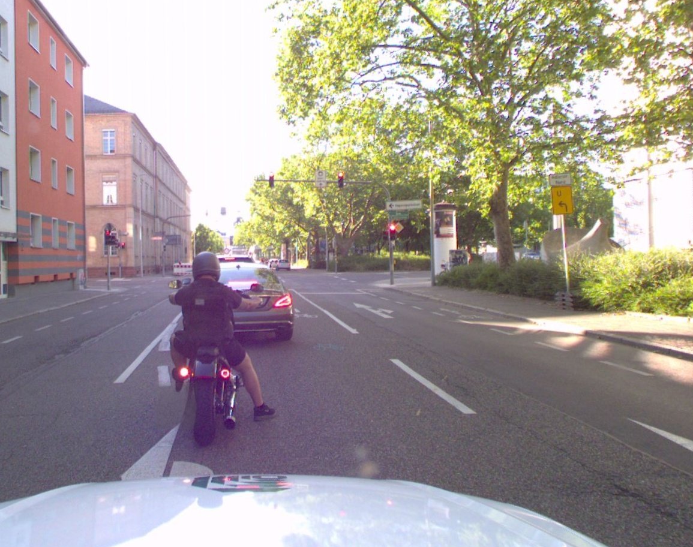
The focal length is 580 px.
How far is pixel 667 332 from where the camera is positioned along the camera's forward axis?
11803 millimetres

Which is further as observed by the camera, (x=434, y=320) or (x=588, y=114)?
(x=588, y=114)

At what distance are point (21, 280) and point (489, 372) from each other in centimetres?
1885

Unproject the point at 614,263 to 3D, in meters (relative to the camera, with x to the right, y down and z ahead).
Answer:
(6.30, -0.28, 15.92)

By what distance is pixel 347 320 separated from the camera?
14.0 metres

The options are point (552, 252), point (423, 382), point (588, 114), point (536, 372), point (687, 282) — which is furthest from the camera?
point (588, 114)

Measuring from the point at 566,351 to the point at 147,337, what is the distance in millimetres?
7408

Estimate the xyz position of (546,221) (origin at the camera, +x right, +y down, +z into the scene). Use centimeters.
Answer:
(1718, -471, 5707)

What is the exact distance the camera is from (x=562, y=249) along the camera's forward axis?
19089mm

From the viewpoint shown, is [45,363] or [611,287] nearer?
[45,363]

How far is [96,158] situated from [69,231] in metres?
20.2

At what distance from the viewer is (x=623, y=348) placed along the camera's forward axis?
10.8m

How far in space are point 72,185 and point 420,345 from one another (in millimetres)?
23556

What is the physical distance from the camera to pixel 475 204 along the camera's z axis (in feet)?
73.0

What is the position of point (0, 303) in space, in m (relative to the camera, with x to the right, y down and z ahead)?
(-12.11, 1.07, 18.37)

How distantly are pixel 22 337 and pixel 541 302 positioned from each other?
13948mm

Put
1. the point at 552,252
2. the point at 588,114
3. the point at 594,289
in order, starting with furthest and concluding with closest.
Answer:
1. the point at 588,114
2. the point at 552,252
3. the point at 594,289

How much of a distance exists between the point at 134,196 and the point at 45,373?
43.7 m

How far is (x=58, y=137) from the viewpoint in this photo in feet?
82.1

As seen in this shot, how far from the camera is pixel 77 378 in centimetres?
717

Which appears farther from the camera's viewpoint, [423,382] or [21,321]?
[21,321]

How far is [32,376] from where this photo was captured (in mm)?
7342

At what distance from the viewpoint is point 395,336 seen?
37.5 ft
